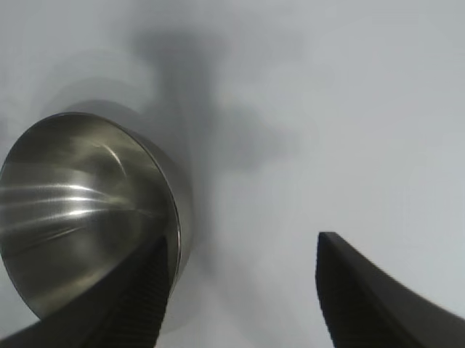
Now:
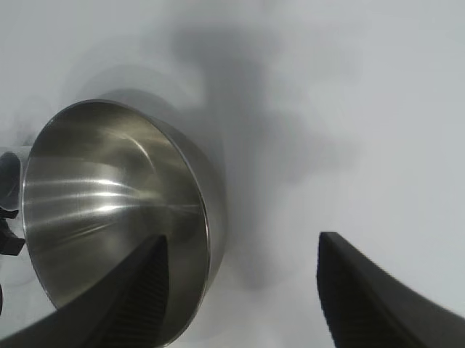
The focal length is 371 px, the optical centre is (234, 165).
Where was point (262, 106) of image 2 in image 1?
[226, 120]
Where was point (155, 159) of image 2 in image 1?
[127, 165]
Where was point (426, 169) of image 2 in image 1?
[362, 176]
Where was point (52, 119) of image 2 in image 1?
[29, 129]
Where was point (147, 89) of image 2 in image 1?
[118, 101]
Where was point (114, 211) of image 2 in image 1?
[84, 215]
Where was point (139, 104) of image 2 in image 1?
[111, 114]
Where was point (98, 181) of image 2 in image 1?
[69, 186]
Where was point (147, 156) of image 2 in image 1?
[119, 162]
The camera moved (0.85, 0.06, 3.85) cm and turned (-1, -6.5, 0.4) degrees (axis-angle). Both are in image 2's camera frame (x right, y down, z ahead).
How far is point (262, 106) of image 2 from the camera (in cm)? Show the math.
Match in image 1: (226, 120)
Lens distortion: small
Without the rotation = (226, 120) rotated by (1, 6.5, -0.4) degrees = (268, 113)
Disparity in y = 113 − 106 = 7 px, too small to triangulate
Estimated depth ≈ 33.2 cm
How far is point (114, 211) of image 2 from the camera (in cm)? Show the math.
Match in image 1: (84, 215)
Lens distortion: small
Without the rotation = (84, 215) rotated by (1, 6.5, -0.4) degrees = (132, 208)
Disparity in x = 132 − 114 = 18 px
Pixels from centre = 132 − 234 = -102 px
Depth = (focal length × move right − pixels from centre × move ahead) ÷ disparity = (371 × 0.85 − (-102) × 3.85) ÷ 18 = (315.35 − (-392.7)) ÷ 18 = 708.05 ÷ 18 = 39.3 cm
